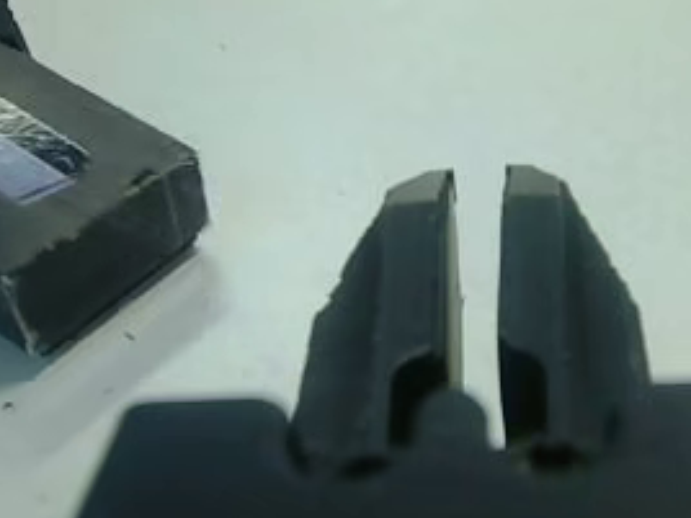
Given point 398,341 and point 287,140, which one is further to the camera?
point 287,140

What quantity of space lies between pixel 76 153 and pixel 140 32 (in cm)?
11.2

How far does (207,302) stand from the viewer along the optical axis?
0.210m

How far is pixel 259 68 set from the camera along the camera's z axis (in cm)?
28.3

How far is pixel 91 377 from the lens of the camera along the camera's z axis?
0.636 feet

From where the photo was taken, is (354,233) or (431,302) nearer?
(431,302)

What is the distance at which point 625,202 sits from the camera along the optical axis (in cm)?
23.7

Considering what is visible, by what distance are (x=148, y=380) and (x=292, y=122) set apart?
0.346 ft

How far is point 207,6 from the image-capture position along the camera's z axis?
311mm

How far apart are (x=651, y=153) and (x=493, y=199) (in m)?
0.066

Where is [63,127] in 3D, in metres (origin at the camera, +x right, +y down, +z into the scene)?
(-0.071, -0.034, 0.207)

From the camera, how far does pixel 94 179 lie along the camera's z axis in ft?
0.640

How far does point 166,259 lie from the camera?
0.703ft

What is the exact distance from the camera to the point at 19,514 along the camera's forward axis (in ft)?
0.562

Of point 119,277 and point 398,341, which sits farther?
point 119,277

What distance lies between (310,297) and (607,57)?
0.170 m

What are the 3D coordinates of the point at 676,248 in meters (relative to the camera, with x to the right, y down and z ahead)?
(0.102, -0.003, 0.224)

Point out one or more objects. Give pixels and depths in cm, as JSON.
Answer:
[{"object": "box", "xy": [76, 233], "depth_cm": 18.4}]
